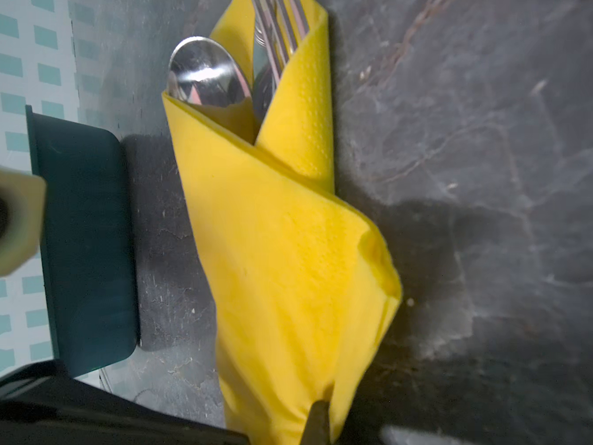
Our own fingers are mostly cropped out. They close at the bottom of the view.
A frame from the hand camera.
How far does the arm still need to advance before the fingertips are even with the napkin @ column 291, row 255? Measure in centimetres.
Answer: 2.2 cm
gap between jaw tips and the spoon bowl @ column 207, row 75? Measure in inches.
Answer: 5.0 in
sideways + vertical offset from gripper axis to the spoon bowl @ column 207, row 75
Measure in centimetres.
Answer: Left 4.7 cm; up 9.3 cm
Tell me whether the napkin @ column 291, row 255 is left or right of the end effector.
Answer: Left
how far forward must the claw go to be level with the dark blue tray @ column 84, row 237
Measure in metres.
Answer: 0.180 m
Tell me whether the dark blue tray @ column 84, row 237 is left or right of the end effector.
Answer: Left
